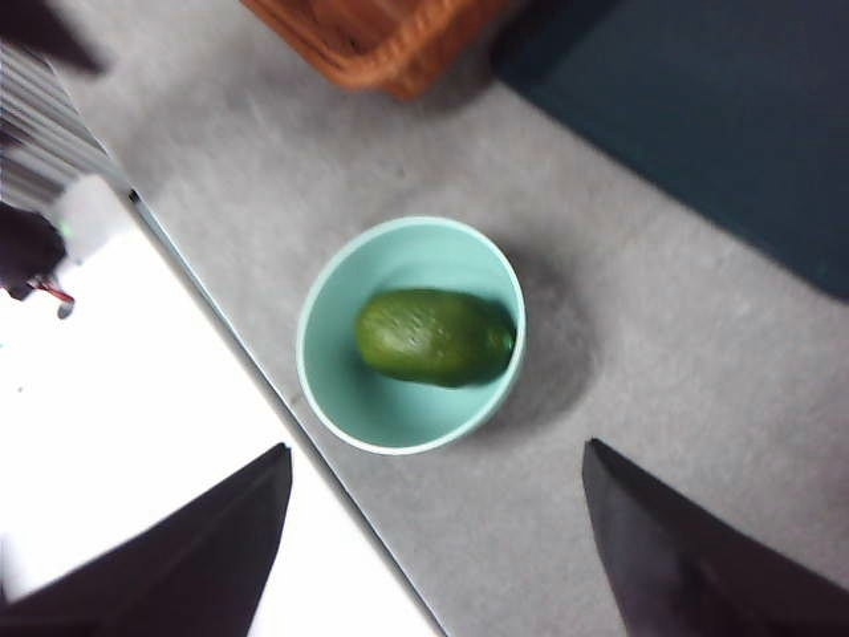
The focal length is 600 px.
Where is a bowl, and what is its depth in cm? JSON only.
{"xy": [381, 414], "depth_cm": 31.8}
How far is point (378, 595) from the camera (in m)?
0.315
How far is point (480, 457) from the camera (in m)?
0.319
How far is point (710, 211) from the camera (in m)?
0.307
